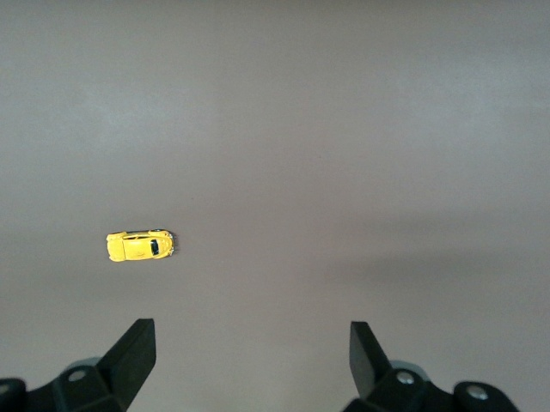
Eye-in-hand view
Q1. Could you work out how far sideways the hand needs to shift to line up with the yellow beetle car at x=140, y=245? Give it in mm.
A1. 201 left

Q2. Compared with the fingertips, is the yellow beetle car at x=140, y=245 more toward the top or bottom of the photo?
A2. top

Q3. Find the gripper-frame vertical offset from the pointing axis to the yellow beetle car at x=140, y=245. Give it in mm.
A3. 41 down

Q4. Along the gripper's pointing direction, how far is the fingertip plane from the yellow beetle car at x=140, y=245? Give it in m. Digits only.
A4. 0.357

